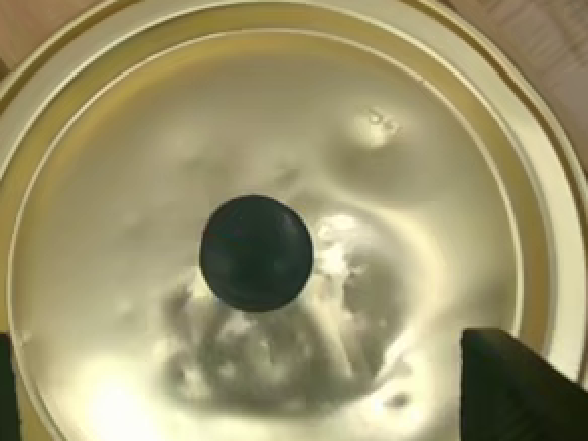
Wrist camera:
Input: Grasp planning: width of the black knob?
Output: Approximately 2.6 centimetres
